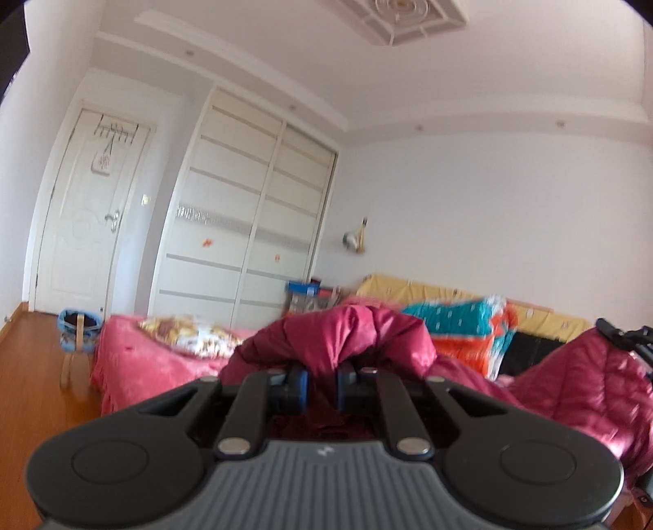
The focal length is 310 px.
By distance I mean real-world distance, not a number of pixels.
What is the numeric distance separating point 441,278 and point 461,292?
232 millimetres

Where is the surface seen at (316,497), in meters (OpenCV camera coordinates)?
(-0.002, 0.041, 0.050)

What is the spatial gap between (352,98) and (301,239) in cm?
162.0

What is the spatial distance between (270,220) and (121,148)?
5.879 feet

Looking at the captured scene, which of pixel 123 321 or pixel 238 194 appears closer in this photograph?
pixel 123 321

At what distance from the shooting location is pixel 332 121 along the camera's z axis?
2882mm

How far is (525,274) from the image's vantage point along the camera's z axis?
187.2cm

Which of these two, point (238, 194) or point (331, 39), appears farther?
point (238, 194)

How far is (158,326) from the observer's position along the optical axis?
115.1 centimetres

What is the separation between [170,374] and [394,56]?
2.472 meters

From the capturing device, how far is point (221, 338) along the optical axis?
1.205m

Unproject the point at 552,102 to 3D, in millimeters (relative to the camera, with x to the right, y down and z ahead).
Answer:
(1714, -1422, 1526)

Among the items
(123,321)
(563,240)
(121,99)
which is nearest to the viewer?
(123,321)

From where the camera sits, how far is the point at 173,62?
6.476ft

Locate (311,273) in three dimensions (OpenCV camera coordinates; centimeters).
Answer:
(-18.7, -16.8, 346.1)

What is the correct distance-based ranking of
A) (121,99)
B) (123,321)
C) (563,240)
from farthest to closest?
1. (121,99)
2. (563,240)
3. (123,321)

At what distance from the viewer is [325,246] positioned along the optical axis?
132.37 inches

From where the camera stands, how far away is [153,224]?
2.530 m

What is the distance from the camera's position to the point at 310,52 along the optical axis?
1.961m

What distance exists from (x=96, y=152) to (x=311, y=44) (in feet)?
7.319

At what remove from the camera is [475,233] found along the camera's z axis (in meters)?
2.198

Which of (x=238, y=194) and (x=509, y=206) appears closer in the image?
(x=509, y=206)

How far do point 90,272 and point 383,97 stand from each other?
3240 mm
